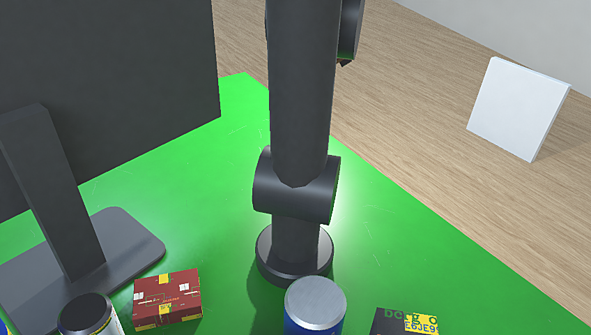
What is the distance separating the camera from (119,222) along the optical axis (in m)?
0.69

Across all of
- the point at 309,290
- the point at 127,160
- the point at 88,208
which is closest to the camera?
the point at 309,290

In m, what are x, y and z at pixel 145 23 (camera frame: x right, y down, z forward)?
(-0.203, -0.195, 0.533)

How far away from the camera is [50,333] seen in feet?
1.72

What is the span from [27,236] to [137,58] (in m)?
0.38

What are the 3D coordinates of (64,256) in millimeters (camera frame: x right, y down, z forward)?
(-326, 125, 555)

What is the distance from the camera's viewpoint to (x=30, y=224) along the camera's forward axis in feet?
2.26

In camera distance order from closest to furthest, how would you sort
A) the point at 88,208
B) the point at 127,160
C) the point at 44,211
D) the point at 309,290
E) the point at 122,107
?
the point at 309,290, the point at 44,211, the point at 122,107, the point at 127,160, the point at 88,208

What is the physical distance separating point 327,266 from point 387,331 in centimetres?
18.7

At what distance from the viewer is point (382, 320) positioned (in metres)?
0.43

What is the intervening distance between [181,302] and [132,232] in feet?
0.61

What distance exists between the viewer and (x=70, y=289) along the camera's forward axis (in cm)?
57.6

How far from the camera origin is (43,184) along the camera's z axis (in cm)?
48.8

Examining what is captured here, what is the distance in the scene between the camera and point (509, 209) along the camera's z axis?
1748 millimetres

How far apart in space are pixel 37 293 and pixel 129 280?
124 millimetres

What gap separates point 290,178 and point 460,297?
13.23 inches

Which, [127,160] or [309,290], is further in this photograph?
[127,160]

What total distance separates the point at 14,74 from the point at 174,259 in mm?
344

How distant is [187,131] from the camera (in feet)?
2.21

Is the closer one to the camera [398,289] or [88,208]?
[398,289]

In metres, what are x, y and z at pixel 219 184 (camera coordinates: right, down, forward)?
(-0.152, 0.034, 0.793)

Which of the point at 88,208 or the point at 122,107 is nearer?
the point at 122,107

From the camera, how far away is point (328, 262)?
60.5cm
